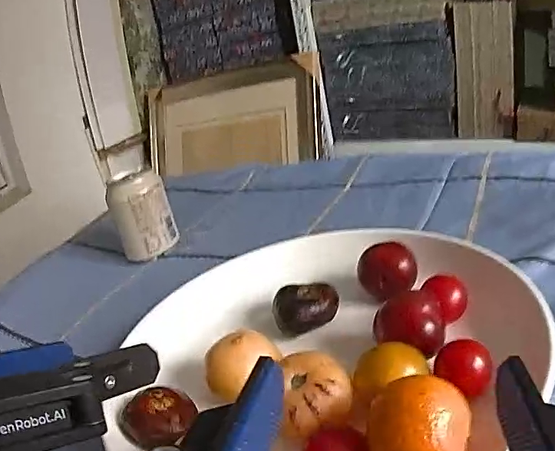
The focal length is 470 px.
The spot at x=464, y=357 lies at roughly 8.0 in from the camera.
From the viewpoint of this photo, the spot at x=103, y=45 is 57.7 in away.
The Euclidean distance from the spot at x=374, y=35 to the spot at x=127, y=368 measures 49.2 in.
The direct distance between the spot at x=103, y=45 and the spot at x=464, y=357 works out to 62.8 in.
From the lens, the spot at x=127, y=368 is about 7.3 in away.
